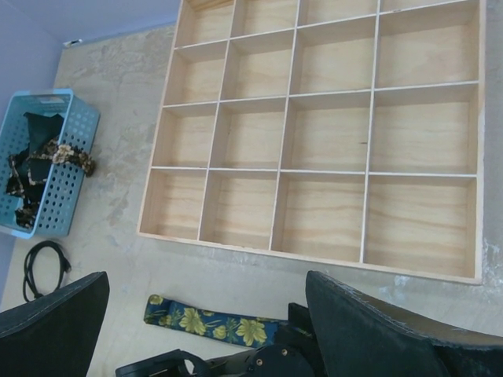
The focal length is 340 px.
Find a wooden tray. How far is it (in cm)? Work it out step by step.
Pixel: (317, 160)
Endpoints: (155, 134), (482, 141)
Apparent size = √((482 - 155)² + (141 - 134)²) = 327 px
Physical size ≈ 44.7 cm
Depth = focal length × physical size / apparent size = 340 × 44.7 / 327 = 46.5 cm
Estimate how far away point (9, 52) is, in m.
0.757
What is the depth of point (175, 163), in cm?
59.9
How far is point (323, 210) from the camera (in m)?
0.469
